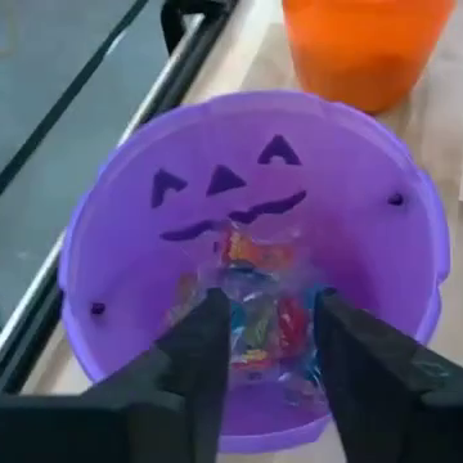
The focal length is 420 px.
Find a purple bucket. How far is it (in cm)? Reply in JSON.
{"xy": [301, 148], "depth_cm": 25.3}
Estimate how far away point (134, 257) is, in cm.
25.4
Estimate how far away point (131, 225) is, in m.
0.246
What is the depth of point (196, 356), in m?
0.069
